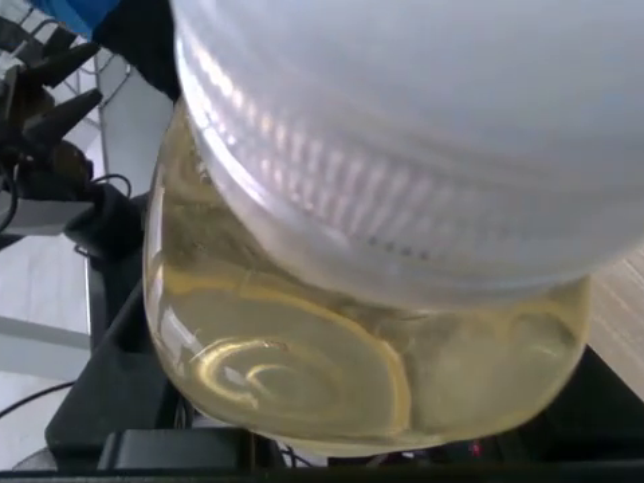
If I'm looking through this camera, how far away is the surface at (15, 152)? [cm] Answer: 42.4cm
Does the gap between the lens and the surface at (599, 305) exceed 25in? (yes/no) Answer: No
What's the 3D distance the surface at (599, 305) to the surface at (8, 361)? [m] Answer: 2.122m
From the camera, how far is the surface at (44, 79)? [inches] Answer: 17.6in
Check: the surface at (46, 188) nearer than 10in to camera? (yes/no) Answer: No
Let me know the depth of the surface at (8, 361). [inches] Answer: 68.6in
